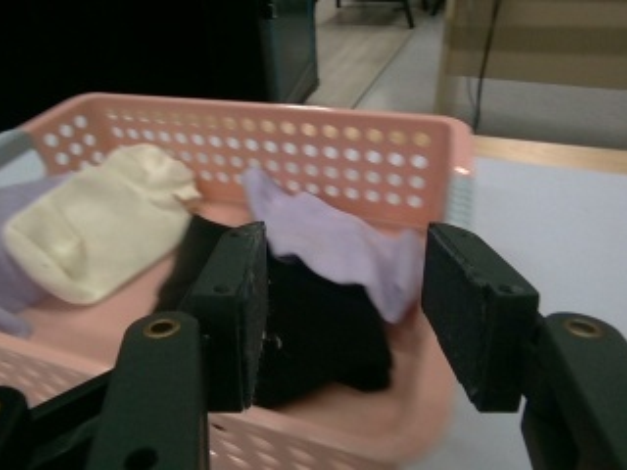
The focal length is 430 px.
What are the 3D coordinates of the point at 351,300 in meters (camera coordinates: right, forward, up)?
(0.020, 0.228, -0.035)

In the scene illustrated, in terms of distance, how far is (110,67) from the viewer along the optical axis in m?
1.345

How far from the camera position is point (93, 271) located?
0.898 ft

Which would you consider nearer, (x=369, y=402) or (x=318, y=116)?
(x=369, y=402)

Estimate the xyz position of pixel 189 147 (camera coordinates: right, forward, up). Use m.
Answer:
(-0.096, 0.328, 0.067)

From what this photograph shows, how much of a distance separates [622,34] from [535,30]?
0.702 feet

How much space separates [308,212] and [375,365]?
12.2 centimetres

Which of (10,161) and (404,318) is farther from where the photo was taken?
(10,161)

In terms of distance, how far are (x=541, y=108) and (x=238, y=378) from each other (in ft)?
7.151

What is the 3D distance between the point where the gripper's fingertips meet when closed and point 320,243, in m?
0.150

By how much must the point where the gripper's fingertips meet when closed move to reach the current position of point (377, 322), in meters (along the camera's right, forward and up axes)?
(0.024, 0.108, -0.039)

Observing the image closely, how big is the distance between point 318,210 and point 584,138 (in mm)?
1790

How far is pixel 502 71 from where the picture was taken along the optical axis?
4.306 ft

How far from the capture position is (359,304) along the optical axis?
227 millimetres

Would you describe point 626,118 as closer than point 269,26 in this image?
No

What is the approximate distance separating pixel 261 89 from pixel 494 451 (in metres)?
1.516

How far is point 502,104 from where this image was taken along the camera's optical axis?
197.3 centimetres

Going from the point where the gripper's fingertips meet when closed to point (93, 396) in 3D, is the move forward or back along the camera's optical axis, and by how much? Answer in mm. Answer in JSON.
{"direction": "back", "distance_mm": 48}

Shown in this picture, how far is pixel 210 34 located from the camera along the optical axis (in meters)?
1.374

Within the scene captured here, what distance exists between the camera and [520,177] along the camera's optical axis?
1.137 ft

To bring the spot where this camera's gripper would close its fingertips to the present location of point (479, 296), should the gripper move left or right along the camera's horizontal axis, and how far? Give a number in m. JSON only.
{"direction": "right", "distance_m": 0.020}

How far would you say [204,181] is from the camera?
0.343 meters

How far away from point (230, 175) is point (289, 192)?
0.163 ft

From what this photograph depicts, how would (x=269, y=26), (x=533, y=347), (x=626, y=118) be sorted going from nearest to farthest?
(x=533, y=347)
(x=269, y=26)
(x=626, y=118)

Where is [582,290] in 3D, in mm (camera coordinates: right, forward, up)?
(160, 252, -33)

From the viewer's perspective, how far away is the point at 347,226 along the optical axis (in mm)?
281

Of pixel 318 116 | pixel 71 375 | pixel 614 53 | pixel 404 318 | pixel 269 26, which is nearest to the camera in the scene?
pixel 71 375
